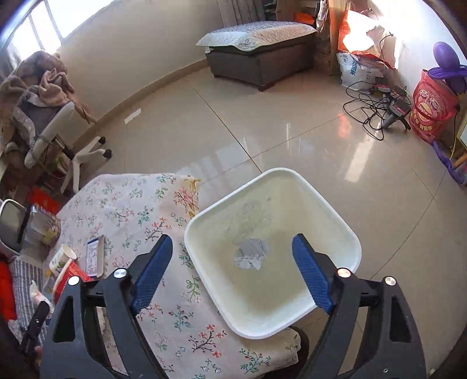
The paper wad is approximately 7.8 centimeters in width.
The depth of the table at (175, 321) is 20.7 centimeters.
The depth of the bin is 28.3 centimeters.
